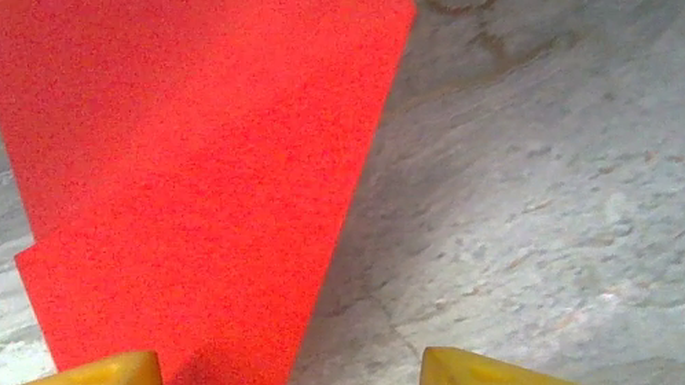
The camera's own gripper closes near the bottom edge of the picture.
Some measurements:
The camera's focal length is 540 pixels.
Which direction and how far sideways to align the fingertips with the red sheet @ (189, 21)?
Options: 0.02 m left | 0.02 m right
0.02 m left
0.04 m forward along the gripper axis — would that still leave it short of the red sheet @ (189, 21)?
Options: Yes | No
Yes
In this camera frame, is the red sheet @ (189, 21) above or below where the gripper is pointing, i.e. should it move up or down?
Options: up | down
up
